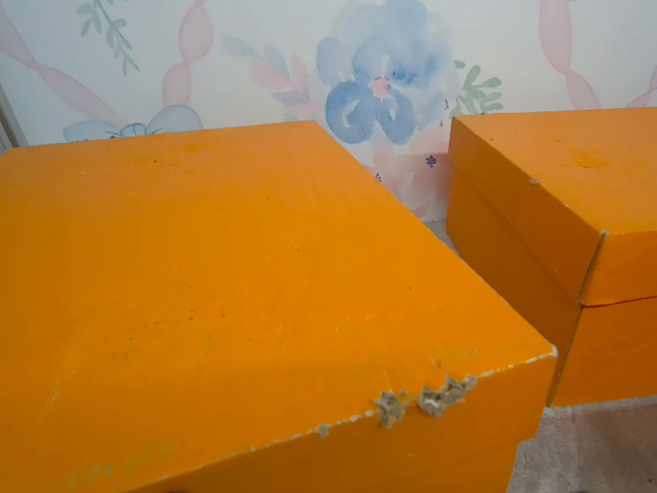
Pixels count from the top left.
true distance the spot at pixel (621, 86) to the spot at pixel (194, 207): 49.4 cm
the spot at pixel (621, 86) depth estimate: 44.2 cm
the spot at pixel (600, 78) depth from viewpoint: 43.9 cm
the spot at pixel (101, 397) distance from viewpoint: 11.9 cm
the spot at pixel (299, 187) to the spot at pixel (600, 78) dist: 40.9 cm
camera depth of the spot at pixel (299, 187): 25.2 cm
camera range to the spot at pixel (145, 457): 10.0 cm
